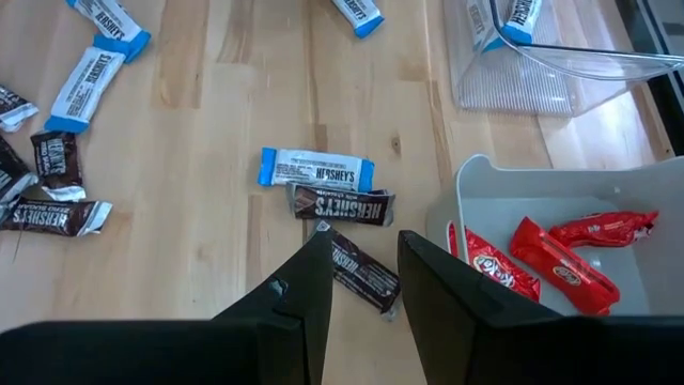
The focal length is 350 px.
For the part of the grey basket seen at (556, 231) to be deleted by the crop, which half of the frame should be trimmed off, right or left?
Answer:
right
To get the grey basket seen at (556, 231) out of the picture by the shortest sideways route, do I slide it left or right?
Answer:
right
